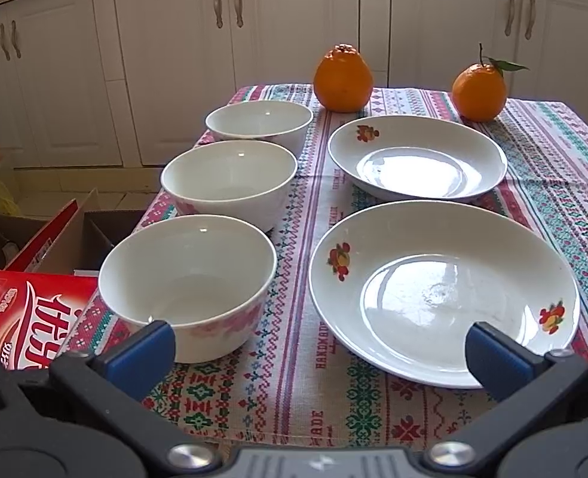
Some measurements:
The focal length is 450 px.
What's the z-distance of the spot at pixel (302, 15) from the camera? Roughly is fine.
114 centimetres from the camera.
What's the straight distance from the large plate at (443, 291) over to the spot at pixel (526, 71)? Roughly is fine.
About 113 centimetres apart.
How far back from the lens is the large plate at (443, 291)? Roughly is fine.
Its depth is about 30 centimetres.
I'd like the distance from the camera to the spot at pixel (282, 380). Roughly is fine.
The spot at pixel (282, 380) sits about 25 centimetres away.
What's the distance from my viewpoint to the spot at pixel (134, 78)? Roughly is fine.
131 centimetres from the camera.
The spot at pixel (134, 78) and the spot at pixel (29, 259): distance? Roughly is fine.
Looks like 80 centimetres.
